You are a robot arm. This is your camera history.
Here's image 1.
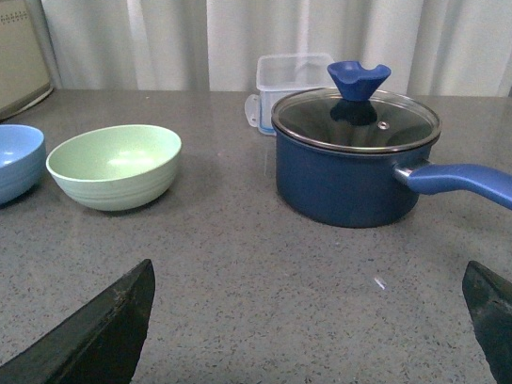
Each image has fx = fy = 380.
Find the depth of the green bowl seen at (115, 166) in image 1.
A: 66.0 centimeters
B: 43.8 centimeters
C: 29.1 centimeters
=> B: 43.8 centimeters
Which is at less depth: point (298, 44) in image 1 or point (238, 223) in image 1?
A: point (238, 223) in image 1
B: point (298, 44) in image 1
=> A: point (238, 223) in image 1
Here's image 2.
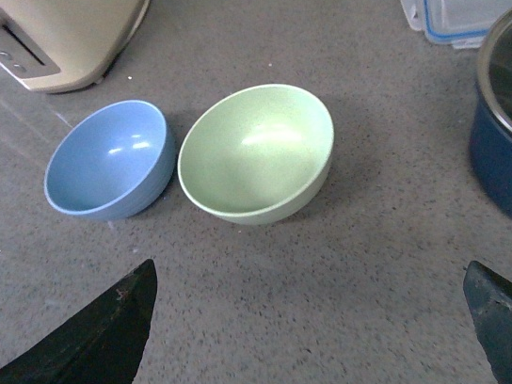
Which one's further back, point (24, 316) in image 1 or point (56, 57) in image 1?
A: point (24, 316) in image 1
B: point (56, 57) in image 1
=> B: point (56, 57) in image 1
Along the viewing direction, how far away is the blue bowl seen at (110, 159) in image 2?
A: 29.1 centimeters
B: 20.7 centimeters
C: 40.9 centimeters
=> C: 40.9 centimeters
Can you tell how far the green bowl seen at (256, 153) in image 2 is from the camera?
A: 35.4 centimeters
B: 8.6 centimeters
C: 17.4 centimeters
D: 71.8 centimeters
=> A: 35.4 centimeters
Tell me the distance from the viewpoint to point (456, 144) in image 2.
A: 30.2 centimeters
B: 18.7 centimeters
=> A: 30.2 centimeters
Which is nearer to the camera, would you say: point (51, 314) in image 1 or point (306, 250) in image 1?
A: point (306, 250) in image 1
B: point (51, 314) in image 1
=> B: point (51, 314) in image 1
